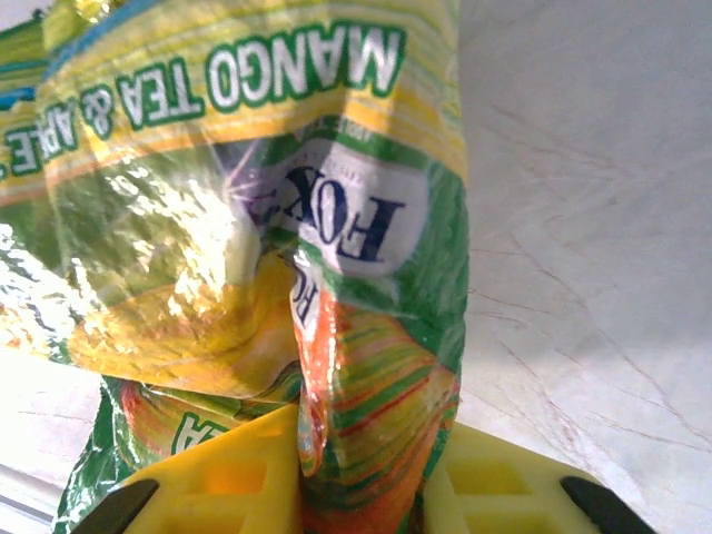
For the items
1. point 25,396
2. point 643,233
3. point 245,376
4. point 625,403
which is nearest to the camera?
point 245,376

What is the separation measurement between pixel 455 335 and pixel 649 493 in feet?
0.431

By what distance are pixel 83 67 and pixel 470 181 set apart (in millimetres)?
80

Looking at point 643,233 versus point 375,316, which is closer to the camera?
point 375,316

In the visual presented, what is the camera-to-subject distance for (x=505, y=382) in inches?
5.14

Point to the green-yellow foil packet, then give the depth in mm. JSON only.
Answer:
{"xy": [255, 224], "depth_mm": 64}

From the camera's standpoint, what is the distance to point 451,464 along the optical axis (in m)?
0.069

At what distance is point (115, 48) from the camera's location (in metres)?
0.063

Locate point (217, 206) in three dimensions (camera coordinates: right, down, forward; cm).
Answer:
(-2.0, -0.9, 6.4)

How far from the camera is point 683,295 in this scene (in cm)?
11.0

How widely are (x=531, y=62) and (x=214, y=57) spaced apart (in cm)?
6.7

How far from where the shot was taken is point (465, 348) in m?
0.127

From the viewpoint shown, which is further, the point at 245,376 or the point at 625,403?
the point at 625,403

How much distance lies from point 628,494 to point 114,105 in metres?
0.181

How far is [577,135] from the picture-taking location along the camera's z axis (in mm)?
97

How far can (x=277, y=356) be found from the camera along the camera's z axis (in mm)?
84

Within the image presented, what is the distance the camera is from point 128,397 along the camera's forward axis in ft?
0.331

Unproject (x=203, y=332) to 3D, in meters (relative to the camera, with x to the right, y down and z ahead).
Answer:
(-0.025, 0.011, 0.074)
